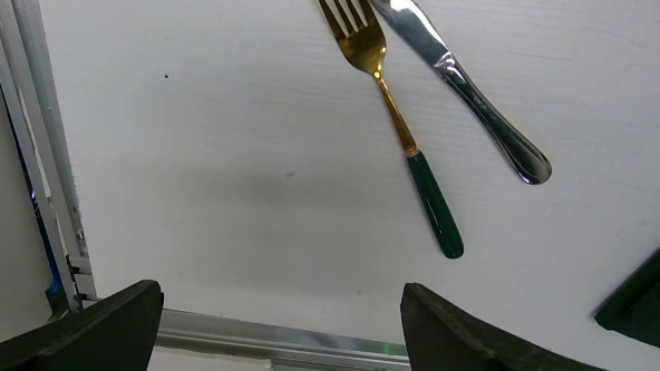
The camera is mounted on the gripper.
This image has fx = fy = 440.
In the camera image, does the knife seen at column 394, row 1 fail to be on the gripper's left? yes
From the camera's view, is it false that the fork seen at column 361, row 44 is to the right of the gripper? no
